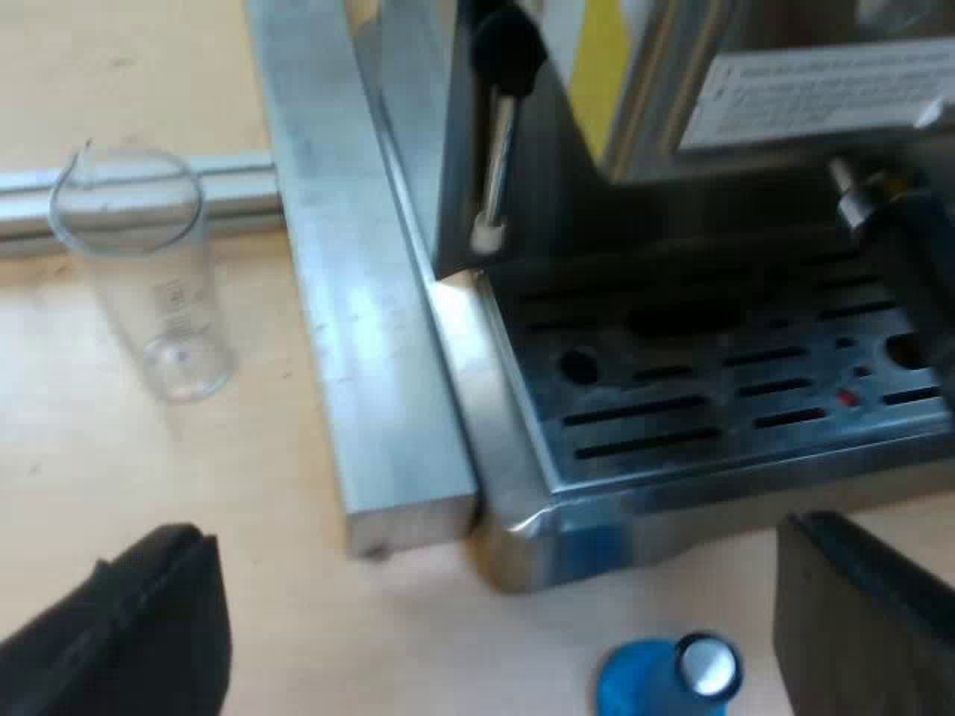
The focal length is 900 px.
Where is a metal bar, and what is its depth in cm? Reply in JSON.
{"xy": [366, 327], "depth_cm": 38.2}
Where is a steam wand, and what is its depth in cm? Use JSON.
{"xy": [500, 134], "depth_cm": 32.3}
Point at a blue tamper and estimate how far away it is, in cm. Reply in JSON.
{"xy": [672, 679], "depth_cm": 30.5}
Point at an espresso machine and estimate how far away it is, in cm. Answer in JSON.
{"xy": [703, 196], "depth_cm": 39.2}
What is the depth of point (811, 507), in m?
0.389
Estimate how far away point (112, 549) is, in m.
0.371
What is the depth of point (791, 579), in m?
0.116
